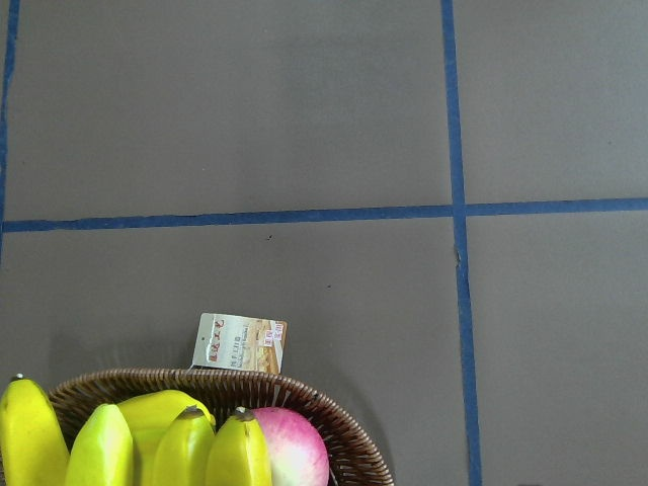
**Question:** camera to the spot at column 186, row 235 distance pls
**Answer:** approximately 400mm

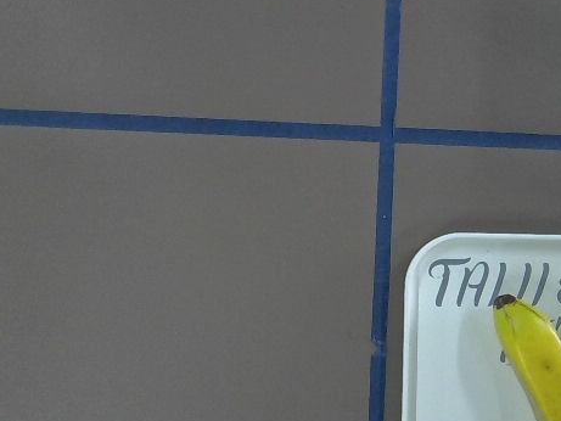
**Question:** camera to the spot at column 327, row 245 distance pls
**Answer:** approximately 357mm

